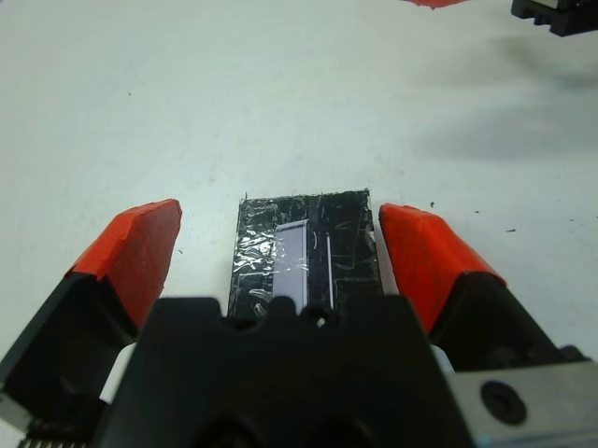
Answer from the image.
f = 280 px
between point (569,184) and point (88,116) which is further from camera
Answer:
point (88,116)
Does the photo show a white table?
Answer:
yes
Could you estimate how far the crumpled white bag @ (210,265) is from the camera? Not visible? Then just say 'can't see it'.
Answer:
can't see it
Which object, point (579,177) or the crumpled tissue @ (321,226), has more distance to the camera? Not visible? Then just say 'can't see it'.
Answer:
can't see it
